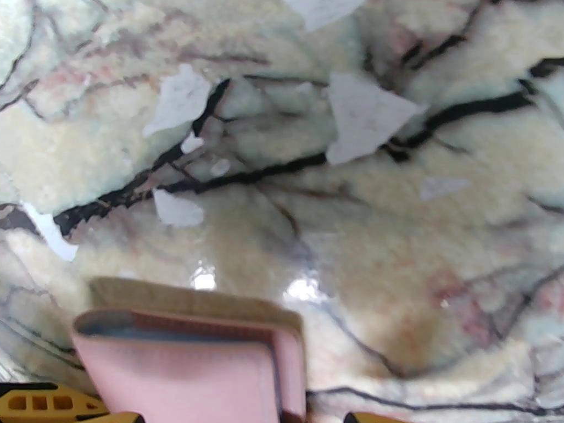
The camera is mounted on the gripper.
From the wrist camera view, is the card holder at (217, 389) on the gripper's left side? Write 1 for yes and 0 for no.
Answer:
1
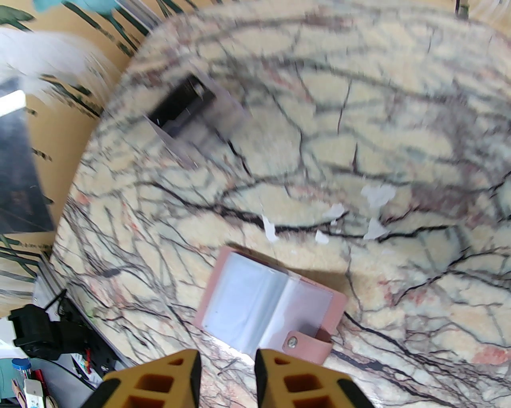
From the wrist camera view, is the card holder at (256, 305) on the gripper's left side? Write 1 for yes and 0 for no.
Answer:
0
